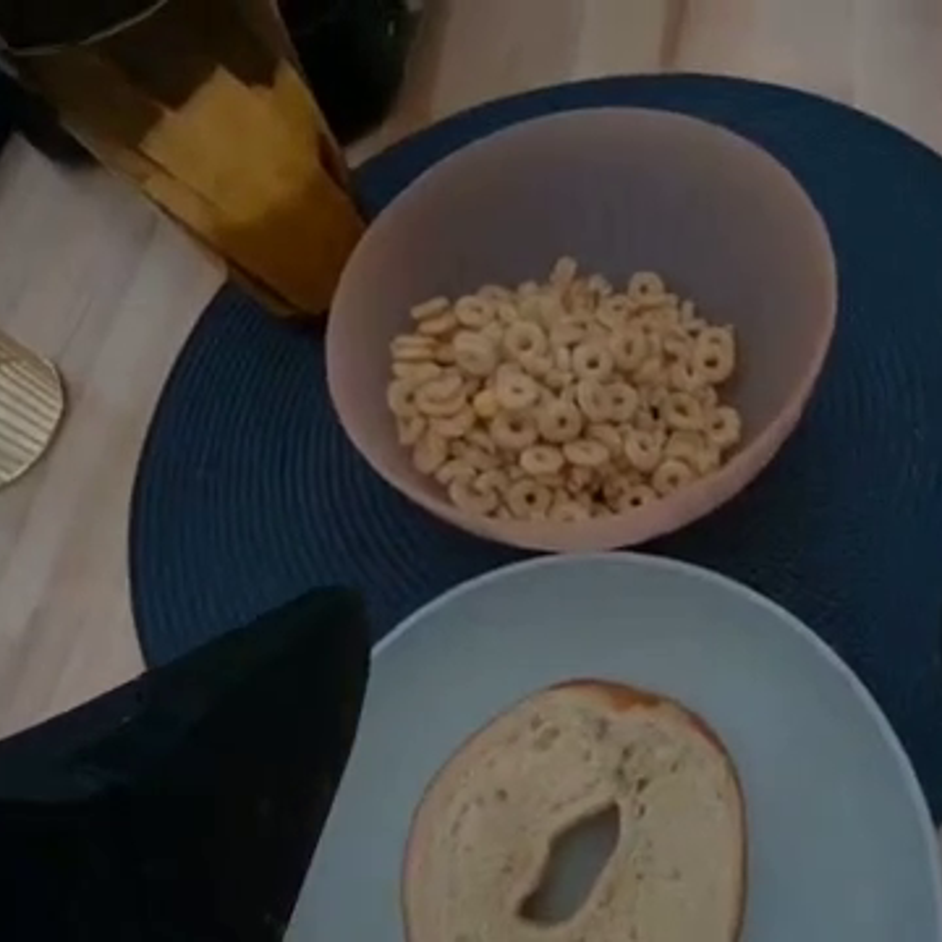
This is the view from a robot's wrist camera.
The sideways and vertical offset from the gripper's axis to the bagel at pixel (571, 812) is 1.8 cm left and 11.8 cm down.
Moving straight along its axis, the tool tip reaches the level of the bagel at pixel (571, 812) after 9.9 cm.
